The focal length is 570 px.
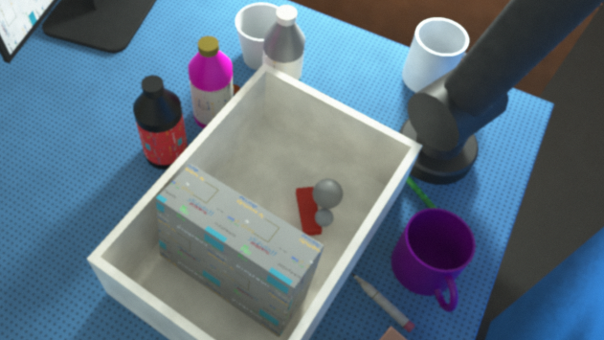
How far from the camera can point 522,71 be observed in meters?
0.684

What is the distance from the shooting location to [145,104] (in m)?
0.767

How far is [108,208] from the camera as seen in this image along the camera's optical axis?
0.835 metres

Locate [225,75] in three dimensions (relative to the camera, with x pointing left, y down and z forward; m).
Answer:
(0.113, -0.139, 0.830)

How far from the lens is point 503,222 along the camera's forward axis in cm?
88.1

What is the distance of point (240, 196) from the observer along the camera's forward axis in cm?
70.4

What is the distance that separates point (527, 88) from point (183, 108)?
2.563 feet

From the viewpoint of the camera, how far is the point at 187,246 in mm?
724

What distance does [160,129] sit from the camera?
0.787 metres

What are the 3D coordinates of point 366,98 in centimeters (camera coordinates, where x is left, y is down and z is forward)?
(-10.9, -12.3, 98.5)

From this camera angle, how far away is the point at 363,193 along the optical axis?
2.895 ft
